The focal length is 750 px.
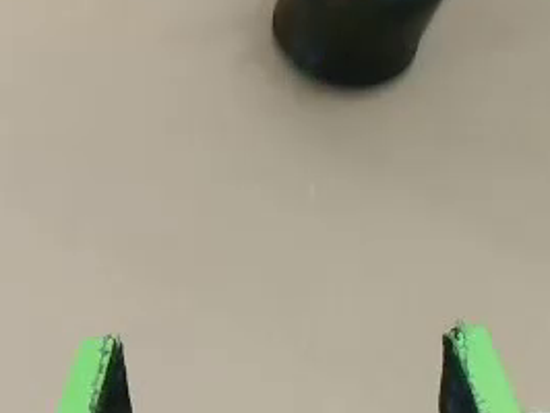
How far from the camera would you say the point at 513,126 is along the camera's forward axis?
0.387 meters

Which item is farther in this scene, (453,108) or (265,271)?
(453,108)

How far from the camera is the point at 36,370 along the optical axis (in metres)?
0.324

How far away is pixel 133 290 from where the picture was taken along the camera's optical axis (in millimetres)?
340

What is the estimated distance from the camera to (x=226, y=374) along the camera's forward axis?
0.334 m

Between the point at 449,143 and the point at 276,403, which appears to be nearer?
the point at 276,403

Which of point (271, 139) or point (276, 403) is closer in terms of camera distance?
point (276, 403)

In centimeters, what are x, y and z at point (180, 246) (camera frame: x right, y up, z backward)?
(-4.4, -1.9, -34.9)

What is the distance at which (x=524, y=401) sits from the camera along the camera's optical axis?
1.128ft

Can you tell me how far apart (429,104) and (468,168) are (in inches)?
1.57

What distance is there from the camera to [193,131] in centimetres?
36.7

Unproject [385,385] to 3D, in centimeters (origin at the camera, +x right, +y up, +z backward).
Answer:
(5.1, -8.3, -34.0)

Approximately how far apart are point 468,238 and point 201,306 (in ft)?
0.443

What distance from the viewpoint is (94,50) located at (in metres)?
0.375

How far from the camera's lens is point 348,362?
34.1cm

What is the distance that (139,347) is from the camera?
1.092 feet

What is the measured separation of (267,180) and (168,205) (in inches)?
1.95

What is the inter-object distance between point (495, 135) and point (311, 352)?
150mm

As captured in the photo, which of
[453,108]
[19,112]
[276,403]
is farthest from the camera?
[453,108]

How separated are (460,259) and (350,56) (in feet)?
0.368

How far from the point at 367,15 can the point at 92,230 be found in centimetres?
16.0

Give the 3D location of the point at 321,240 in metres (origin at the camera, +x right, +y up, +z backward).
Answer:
(0.022, -0.016, -0.357)

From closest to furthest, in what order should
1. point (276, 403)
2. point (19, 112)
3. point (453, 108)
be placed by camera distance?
point (276, 403), point (19, 112), point (453, 108)
